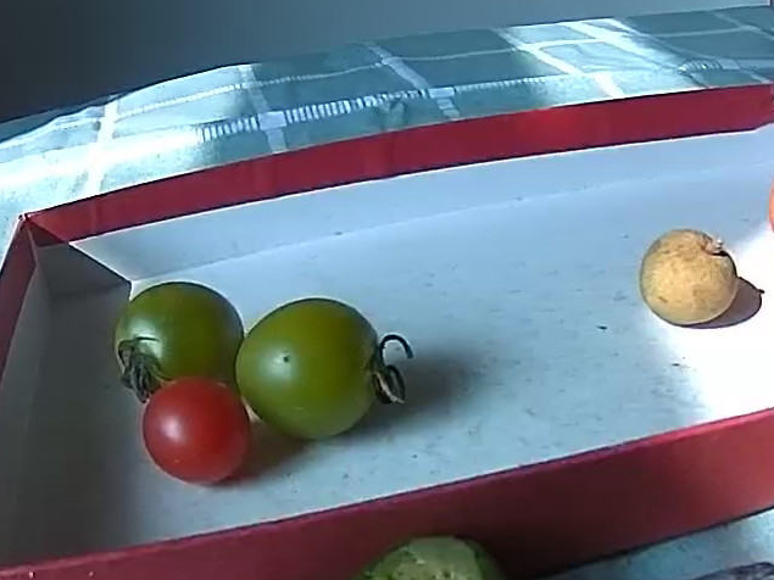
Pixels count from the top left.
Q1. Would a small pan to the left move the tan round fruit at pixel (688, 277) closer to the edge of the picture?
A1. Yes.

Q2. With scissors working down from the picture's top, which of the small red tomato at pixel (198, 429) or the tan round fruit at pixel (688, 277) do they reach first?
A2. The tan round fruit.

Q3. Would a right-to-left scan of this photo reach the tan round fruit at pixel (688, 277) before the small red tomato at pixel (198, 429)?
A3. Yes.

